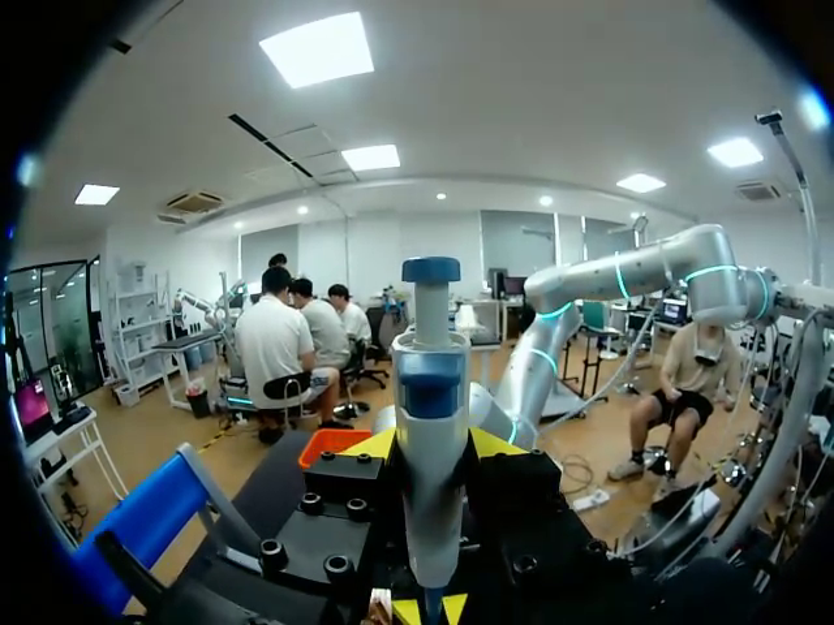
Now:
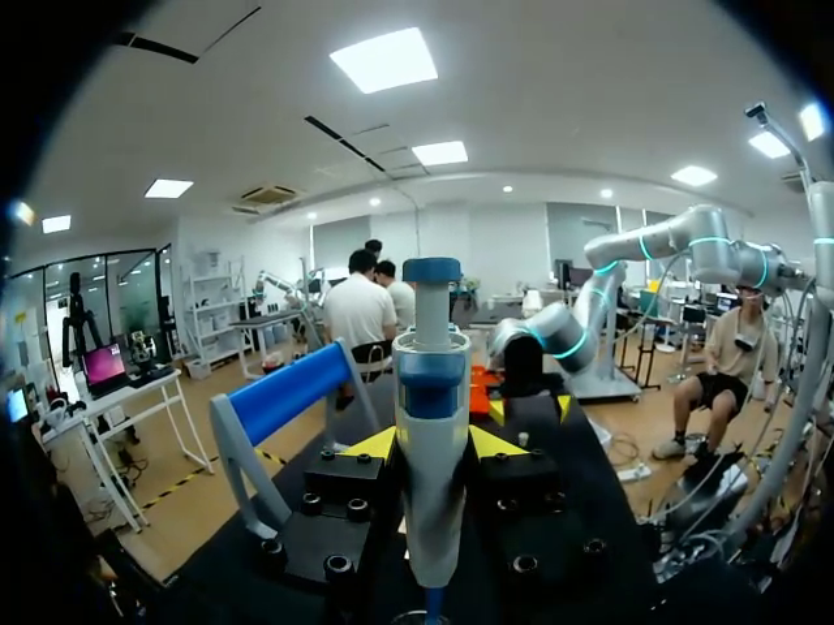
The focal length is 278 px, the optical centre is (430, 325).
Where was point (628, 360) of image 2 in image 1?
[571, 371]
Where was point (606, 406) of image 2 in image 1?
[552, 426]
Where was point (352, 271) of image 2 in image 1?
[264, 292]
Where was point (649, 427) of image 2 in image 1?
[601, 446]
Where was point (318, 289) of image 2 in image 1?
[240, 306]
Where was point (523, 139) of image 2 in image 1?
[461, 144]
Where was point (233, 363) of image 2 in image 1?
[160, 389]
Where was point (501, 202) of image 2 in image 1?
[433, 210]
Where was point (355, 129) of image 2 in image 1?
[281, 129]
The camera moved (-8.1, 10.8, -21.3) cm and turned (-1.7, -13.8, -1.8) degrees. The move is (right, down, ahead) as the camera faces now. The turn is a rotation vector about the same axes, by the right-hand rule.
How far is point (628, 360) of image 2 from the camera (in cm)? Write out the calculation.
Match in image 1: (571, 371)
Lens distortion: too large to triangulate
Estimated depth ≈ 292.3 cm
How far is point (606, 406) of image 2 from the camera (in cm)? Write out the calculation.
Match in image 1: (552, 426)
Lens distortion: too large to triangulate
Estimated depth ≈ 196.8 cm
